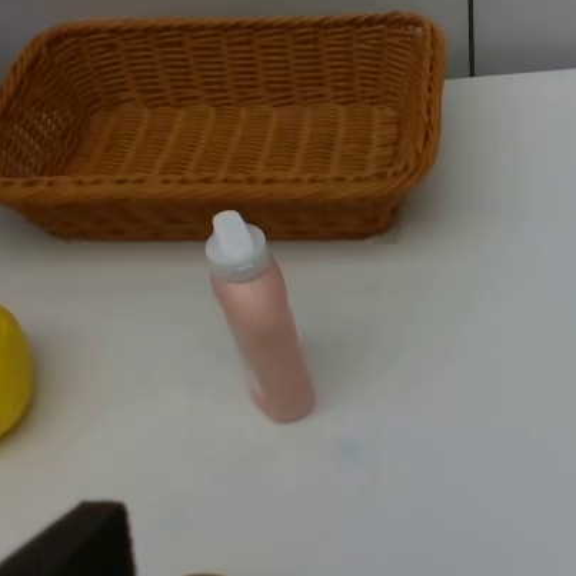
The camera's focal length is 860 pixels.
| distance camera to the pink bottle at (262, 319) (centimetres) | 40 |
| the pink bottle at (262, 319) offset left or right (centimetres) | 7 to the left |
